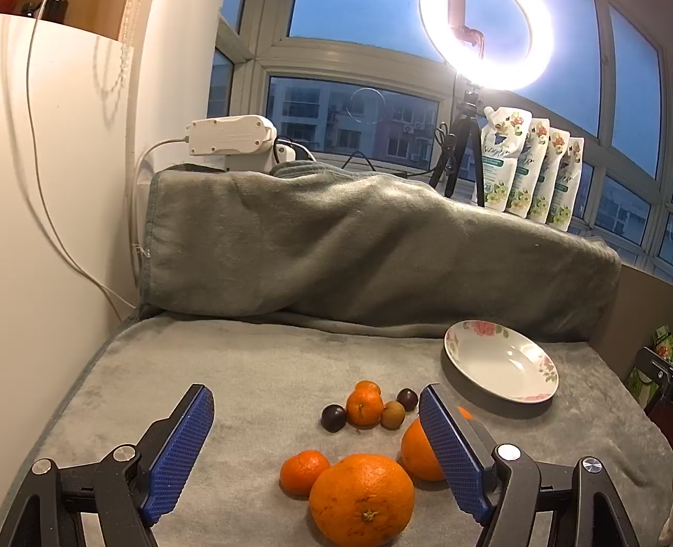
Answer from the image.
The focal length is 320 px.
Question: Find which of point [199, 305] and point [173, 385] lies farther from the camera.
Answer: Point [199, 305].

Question: What depth does the camera see point [218, 289] at?
Answer: ~402 mm.

Question: How much more depth does point [457, 132] have than point [193, 329]?
Answer: ~74 mm.

Question: Say whether point [75, 430] sits closer to the lens than point [180, 453] does.
Answer: No.

Question: Checking: how far is point [173, 385] from point [193, 329]?
Answer: ~106 mm.

